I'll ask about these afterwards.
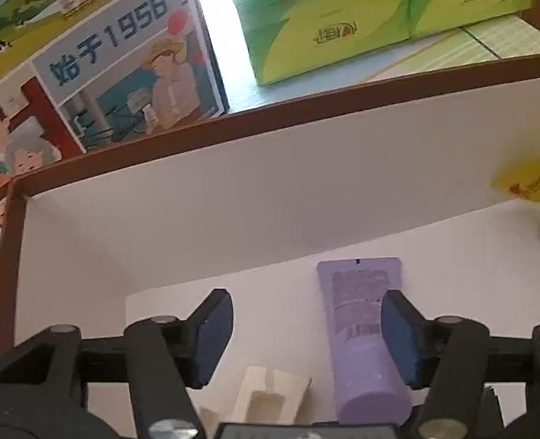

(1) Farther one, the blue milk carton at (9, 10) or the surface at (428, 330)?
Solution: The blue milk carton at (9, 10)
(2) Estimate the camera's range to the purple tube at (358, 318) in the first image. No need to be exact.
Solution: Approximately 8 inches
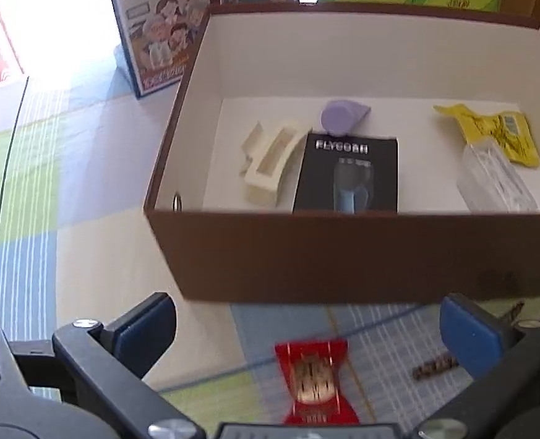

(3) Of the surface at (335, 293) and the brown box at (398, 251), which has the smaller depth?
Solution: The brown box at (398, 251)
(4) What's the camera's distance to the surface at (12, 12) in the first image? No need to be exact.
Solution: Approximately 7 inches
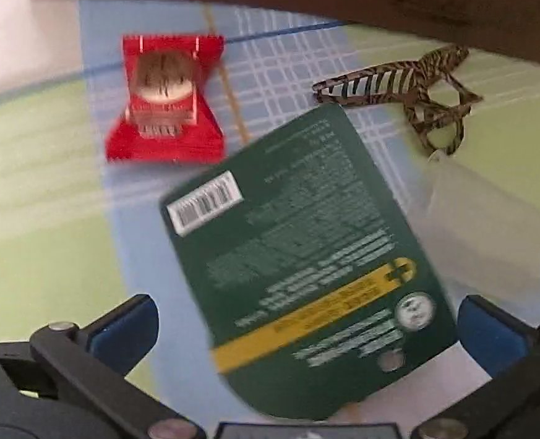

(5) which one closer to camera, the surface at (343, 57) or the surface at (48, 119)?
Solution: The surface at (48, 119)
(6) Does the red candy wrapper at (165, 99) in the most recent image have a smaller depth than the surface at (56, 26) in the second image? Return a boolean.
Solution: True
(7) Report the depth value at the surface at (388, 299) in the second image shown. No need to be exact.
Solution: Approximately 13 inches
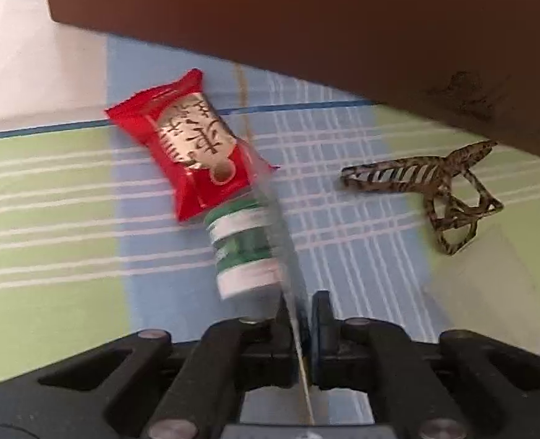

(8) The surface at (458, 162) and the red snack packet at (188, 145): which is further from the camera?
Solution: The surface at (458, 162)
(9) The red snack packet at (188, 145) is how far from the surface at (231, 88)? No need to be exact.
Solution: Approximately 2 inches
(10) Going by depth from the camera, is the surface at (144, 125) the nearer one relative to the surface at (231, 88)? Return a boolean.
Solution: True
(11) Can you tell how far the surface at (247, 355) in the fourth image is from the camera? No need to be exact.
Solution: Approximately 4 inches
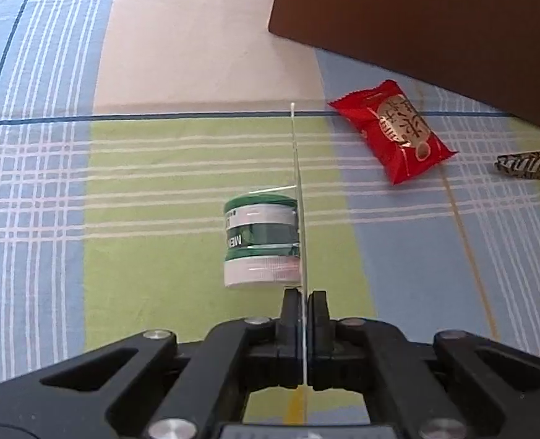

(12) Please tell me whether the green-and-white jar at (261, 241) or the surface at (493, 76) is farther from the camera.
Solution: The surface at (493, 76)
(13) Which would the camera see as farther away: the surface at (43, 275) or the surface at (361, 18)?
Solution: The surface at (361, 18)
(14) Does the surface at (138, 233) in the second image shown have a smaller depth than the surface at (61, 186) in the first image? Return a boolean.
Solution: False
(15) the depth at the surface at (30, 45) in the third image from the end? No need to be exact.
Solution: Approximately 8 inches
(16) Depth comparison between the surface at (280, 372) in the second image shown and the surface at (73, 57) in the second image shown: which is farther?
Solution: The surface at (73, 57) in the second image shown
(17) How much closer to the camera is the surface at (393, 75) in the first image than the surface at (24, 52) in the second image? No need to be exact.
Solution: 38 inches
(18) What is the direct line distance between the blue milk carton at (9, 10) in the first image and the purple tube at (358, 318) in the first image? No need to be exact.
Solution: Approximately 8 inches
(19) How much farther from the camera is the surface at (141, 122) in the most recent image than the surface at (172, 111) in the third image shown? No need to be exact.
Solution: 3 inches
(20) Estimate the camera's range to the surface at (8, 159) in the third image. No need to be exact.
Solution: Approximately 8 inches
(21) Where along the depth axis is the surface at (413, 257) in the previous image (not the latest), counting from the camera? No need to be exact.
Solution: Approximately 9 inches
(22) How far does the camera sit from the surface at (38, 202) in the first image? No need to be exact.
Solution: Approximately 7 inches
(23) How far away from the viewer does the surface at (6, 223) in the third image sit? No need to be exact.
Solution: Approximately 7 inches
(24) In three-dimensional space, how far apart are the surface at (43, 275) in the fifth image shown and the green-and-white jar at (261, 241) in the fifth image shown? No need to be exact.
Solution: Approximately 5 inches
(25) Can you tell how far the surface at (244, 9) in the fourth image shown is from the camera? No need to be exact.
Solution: Approximately 8 inches
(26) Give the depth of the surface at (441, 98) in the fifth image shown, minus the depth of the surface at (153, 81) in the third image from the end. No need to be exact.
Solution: 4 inches
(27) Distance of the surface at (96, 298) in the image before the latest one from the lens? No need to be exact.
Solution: Approximately 7 inches
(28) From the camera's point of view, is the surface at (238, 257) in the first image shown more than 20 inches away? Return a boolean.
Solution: False
